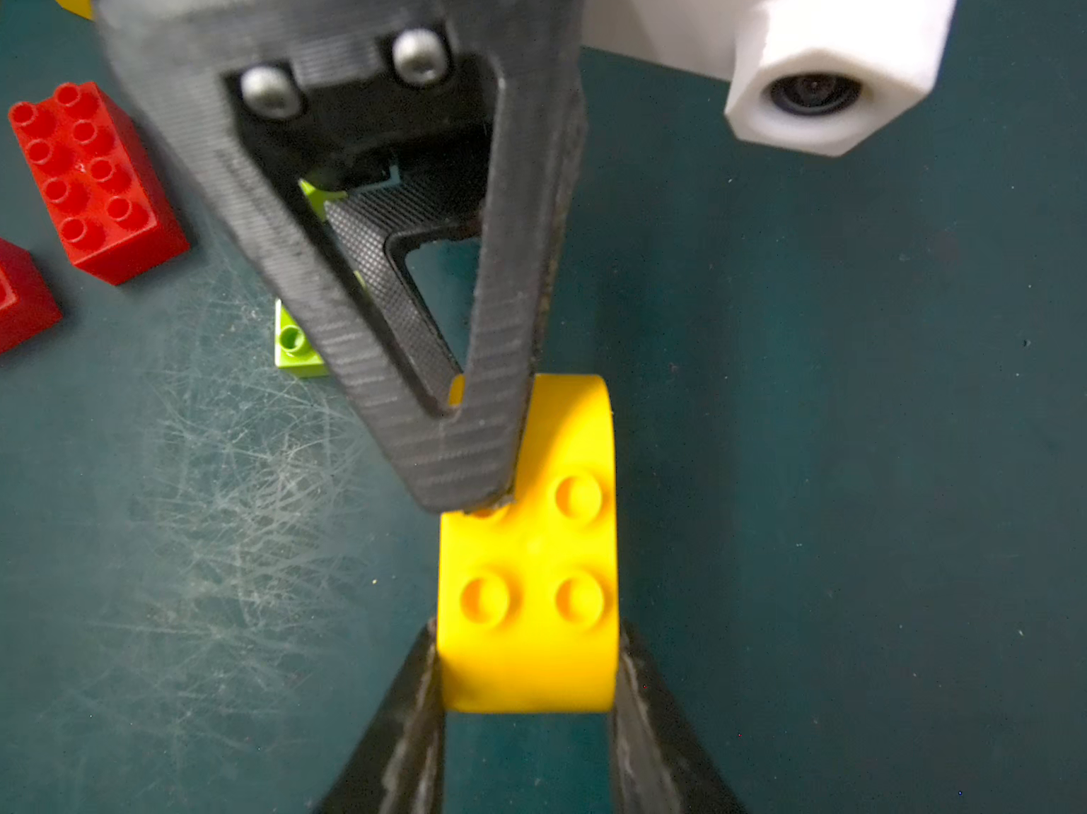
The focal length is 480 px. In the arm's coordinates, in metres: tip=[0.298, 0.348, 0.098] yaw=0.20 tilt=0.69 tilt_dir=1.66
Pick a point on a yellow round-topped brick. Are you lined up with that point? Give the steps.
Yellow round-topped brick: pixel (532, 575)
Going straight down, the gripper lands at: (512, 655)
Offset right in the picture ≈ 0.002 m
Offset up in the picture ≈ 0.016 m
Picture right, in the arm's axes = (cos(yaw), sin(yaw)) = (cos(0.20), sin(0.20)) = (0.980, 0.199)
Picture up, in the arm's axes = (-sin(yaw), cos(yaw)) = (-0.199, 0.980)
Move = offset right · picture right + offset up · picture up = 0.002 · (0.980, 0.199) + 0.016 · (-0.199, 0.980) = (-0.001, 0.016) m
Goal = tip + move = (0.298, 0.348) + (-0.001, 0.016) = (0.297, 0.364) m
Length of the move = √((-0.001)² + 0.016²) = 0.016 m
Lined up (within 0.02 m)? 0.016 < 0.02, so yes
